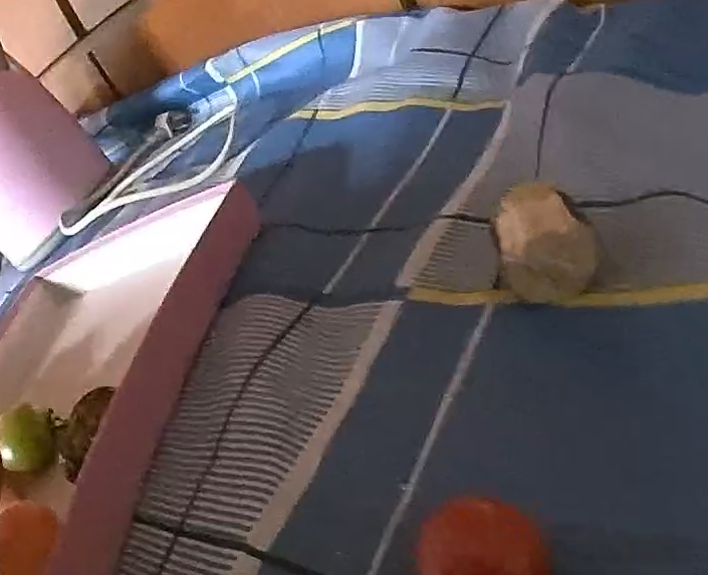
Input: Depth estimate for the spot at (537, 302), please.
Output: The depth is 7.7 in.
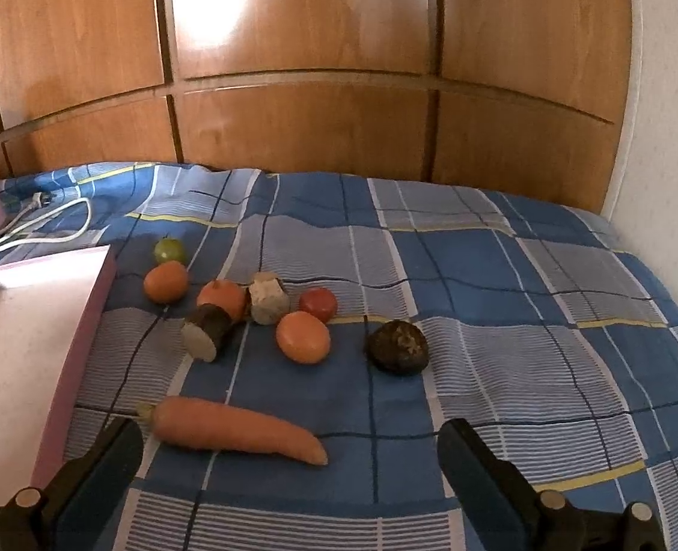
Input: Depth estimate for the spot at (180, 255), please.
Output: The depth is 13.2 in.
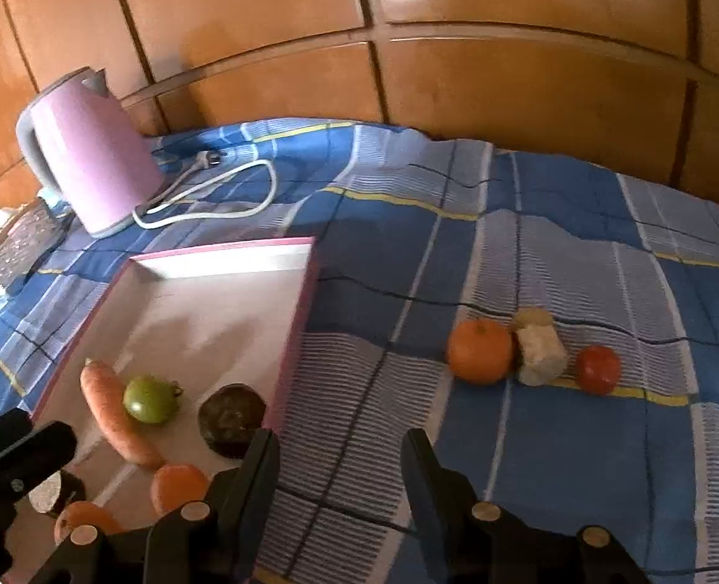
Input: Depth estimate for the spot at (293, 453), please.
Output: The depth is 7.5 in.
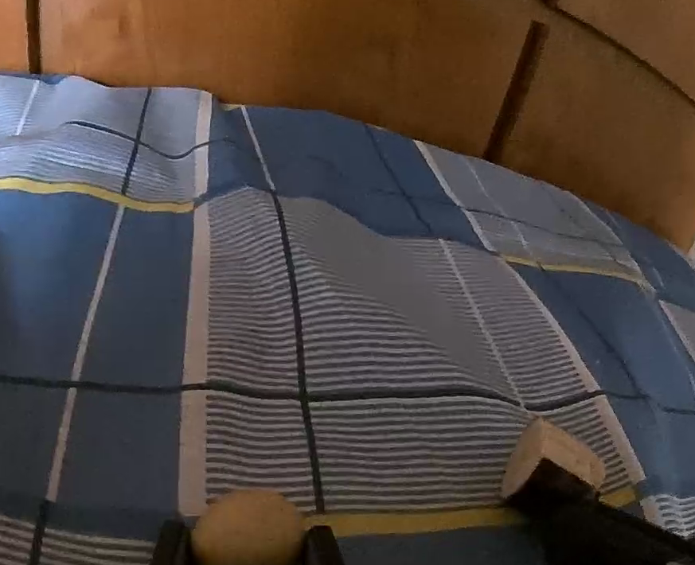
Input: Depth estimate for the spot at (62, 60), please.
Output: The depth is 11.9 in.
